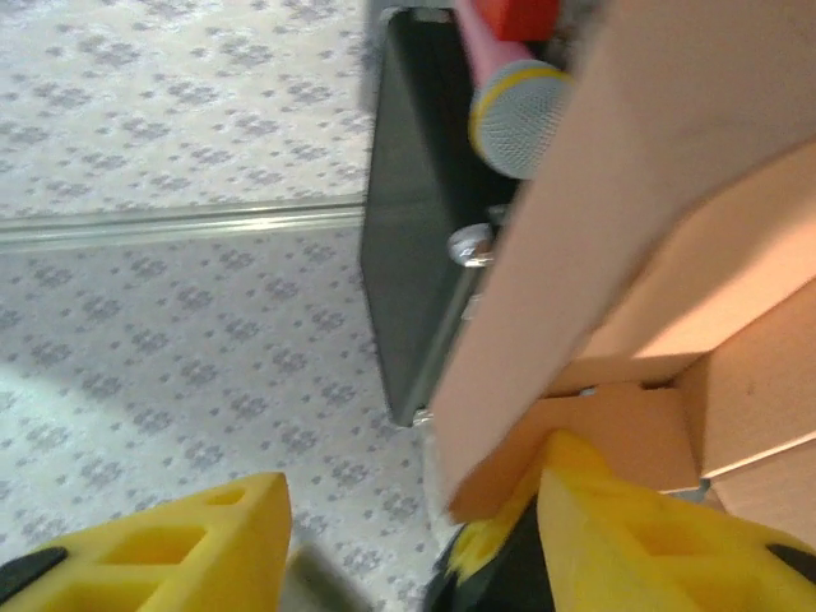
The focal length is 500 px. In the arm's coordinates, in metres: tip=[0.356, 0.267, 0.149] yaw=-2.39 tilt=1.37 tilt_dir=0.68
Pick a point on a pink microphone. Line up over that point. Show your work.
Pink microphone: at (514, 109)
Where the gripper would land: (530, 475)
Offset right in the picture ≈ -0.150 m
Offset up in the picture ≈ 0.068 m
Picture right, in the arm's axes = (cos(yaw), sin(yaw)) = (cos(-2.39), sin(-2.39)) = (-0.731, -0.683)
Picture up, in the arm's axes = (-sin(yaw), cos(yaw)) = (0.683, -0.731)
Move = offset right × picture right + offset up × picture up = -0.150 × (-0.731, -0.683) + 0.068 × (0.683, -0.731) = (0.156, 0.053) m
New position = tip + move = (0.356, 0.267) + (0.156, 0.053) = (0.512, 0.320) m
Distance to move = √(0.156² + 0.053²) = 0.165 m
Already lined up (within 0.02 m)? 0.165 ≥ 0.02, so no
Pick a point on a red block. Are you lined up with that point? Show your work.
Red block: at (514, 19)
Where the gripper would land: (530, 475)
Offset right in the picture ≈ -0.193 m
Offset up in the picture ≈ 0.109 m
Picture right, in the arm's axes = (cos(yaw), sin(yaw)) = (cos(-2.39), sin(-2.39)) = (-0.731, -0.683)
Picture up, in the arm's axes = (-sin(yaw), cos(yaw)) = (0.683, -0.731)
Move = offset right × picture right + offset up × picture up = -0.193 × (-0.731, -0.683) + 0.109 × (0.683, -0.731) = (0.216, 0.052) m
New position = tip + move = (0.356, 0.267) + (0.216, 0.052) = (0.572, 0.319) m
Distance to move = √(0.216² + 0.052²) = 0.222 m
Lined up (within 0.02 m)? 0.222 ≥ 0.02, so no
